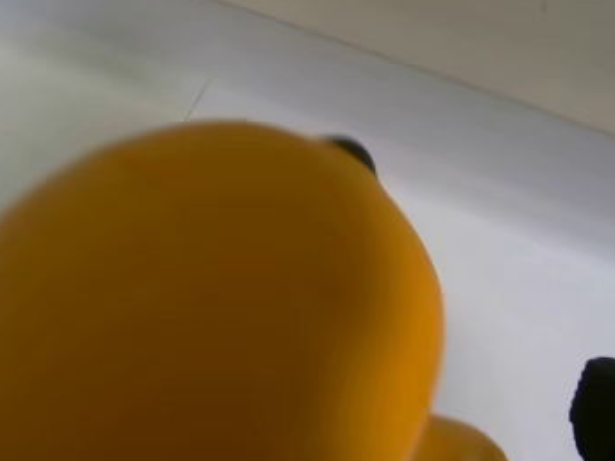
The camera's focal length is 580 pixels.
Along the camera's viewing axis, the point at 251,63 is 9.7 inches out.
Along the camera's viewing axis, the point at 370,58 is 10.1 inches out.
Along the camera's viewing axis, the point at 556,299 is 8.2 inches out.
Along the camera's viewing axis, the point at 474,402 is 7.3 inches out.
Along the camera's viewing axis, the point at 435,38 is 9.4 inches out.
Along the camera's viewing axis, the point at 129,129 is 8.7 inches out.
